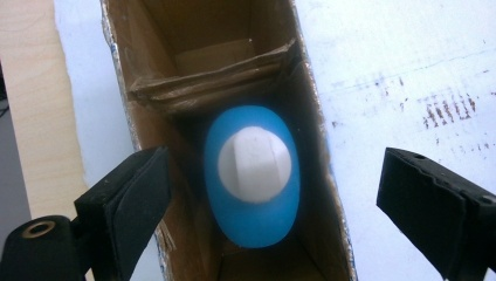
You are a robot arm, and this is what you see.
To fit around the white cap near (254, 164), the fingers should spread 3cm.
The range from the camera to the white cap near (254, 164) is 11cm.
